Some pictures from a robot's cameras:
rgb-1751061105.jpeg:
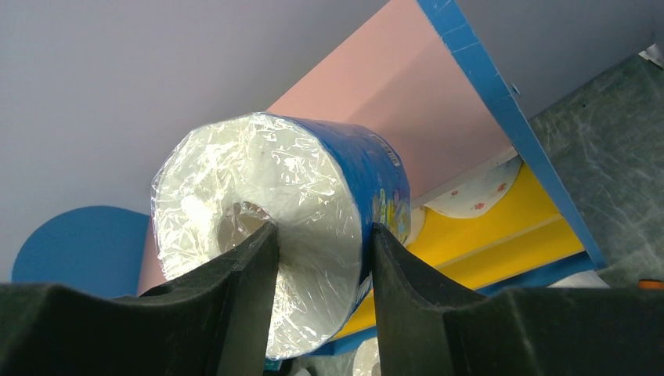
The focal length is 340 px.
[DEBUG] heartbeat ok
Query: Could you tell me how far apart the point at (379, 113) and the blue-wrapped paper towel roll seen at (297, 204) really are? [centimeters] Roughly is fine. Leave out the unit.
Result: 16
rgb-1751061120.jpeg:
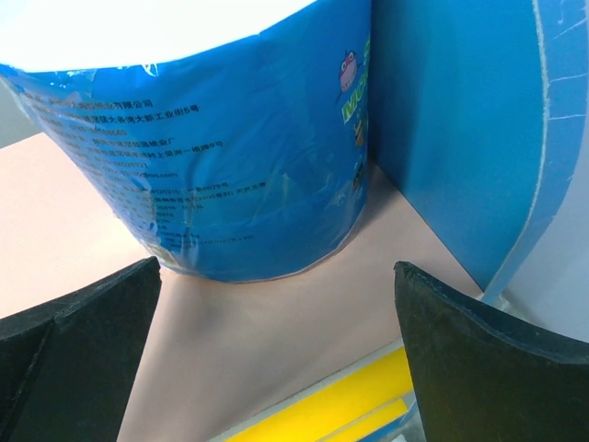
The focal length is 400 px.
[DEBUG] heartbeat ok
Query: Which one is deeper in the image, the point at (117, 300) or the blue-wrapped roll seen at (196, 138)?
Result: point at (117, 300)
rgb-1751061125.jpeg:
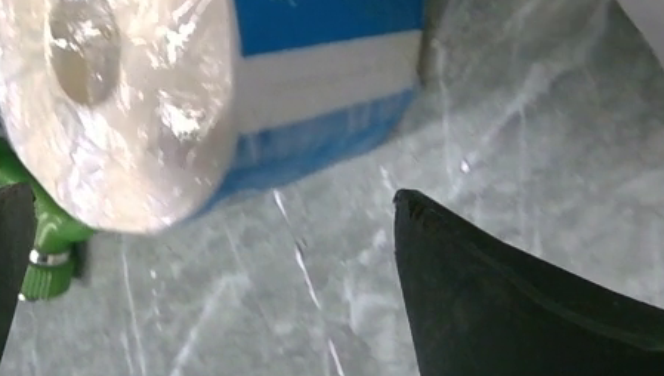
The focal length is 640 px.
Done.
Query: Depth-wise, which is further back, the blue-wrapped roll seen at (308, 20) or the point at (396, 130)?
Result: point at (396, 130)
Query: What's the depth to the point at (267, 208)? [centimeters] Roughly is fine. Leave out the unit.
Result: 28
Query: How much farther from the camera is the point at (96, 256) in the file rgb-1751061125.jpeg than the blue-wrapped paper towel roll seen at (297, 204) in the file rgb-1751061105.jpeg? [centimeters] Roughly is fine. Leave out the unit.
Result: 23
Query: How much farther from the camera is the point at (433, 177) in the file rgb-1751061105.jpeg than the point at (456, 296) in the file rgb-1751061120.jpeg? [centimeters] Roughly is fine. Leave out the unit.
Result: 11
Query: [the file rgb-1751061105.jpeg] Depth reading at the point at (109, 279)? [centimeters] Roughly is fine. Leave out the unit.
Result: 44
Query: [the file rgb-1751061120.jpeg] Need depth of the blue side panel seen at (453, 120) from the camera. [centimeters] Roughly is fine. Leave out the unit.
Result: 12
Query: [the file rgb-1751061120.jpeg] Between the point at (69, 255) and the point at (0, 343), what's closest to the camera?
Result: point at (0, 343)
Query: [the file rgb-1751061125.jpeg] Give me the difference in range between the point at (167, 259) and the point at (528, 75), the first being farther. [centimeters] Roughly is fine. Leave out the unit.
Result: 12
